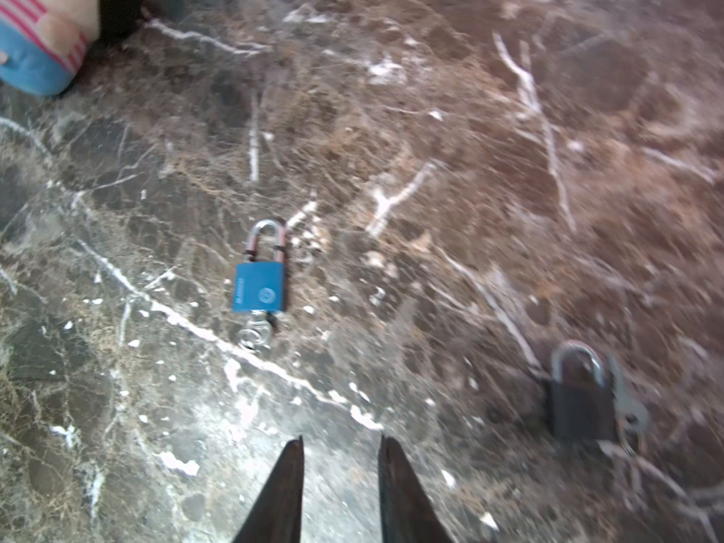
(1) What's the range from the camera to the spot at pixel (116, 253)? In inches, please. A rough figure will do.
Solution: Estimated at 10 inches.
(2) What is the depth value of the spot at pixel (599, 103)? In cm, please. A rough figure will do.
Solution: Estimated at 24 centimetres.
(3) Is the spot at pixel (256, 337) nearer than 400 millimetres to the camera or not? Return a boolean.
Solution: true
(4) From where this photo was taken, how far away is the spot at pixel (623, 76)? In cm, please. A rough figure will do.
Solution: Depth: 24 centimetres.
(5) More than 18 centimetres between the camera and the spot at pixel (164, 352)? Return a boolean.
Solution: true
